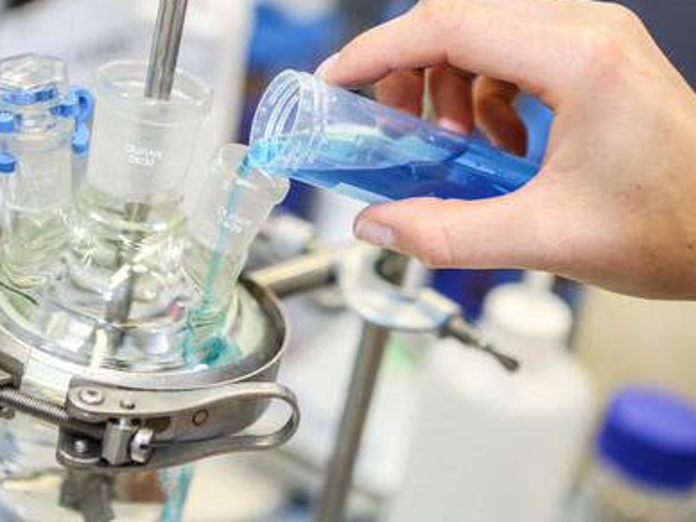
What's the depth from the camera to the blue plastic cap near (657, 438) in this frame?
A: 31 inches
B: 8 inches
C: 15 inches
A
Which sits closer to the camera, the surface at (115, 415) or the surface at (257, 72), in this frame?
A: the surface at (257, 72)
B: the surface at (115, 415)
B
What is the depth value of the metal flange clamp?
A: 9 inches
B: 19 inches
B
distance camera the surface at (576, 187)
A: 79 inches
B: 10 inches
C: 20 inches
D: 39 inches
C
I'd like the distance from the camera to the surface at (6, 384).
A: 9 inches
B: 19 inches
B
